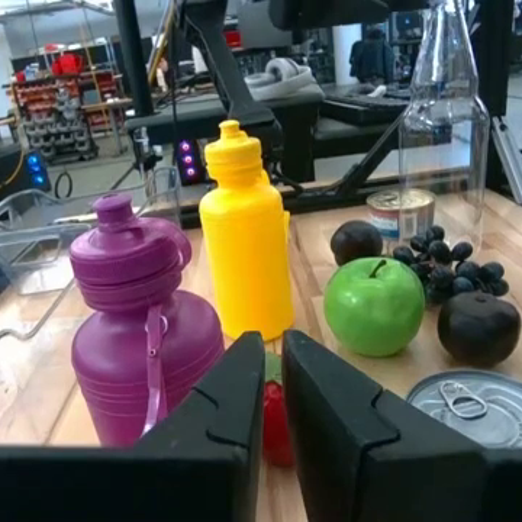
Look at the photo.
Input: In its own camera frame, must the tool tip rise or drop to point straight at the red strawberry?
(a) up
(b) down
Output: (b)
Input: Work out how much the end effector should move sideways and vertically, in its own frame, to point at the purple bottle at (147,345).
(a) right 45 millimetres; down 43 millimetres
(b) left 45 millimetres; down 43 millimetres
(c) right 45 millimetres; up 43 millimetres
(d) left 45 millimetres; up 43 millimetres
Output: (b)
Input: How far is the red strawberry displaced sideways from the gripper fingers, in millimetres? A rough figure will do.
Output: right 18 millimetres
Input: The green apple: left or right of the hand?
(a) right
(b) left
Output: (a)
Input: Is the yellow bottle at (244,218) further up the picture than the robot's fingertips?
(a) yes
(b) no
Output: (a)
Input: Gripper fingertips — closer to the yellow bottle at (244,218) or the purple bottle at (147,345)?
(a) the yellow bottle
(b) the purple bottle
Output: (b)
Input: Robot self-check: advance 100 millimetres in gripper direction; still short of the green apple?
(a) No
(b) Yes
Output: (b)
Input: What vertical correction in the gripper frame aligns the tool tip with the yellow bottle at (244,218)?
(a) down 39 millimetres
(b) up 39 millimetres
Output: (a)
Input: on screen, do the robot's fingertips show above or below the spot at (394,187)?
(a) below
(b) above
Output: (a)
